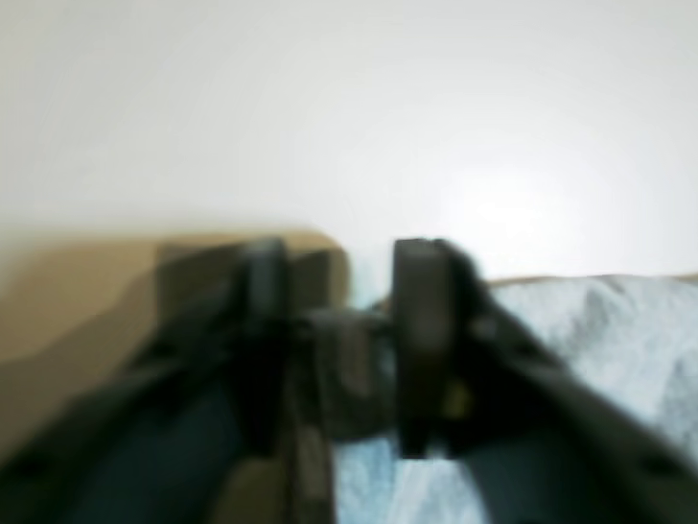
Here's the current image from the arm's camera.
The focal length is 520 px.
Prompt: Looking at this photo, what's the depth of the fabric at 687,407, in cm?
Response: The camera is 14.6 cm from the fabric at 687,407.

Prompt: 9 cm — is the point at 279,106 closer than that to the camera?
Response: no

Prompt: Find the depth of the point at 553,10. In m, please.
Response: It's roughly 0.142 m from the lens.

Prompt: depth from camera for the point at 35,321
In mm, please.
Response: 109 mm or so.

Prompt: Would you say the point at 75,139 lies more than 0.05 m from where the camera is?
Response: yes

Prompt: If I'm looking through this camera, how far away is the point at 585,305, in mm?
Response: Close to 142 mm.

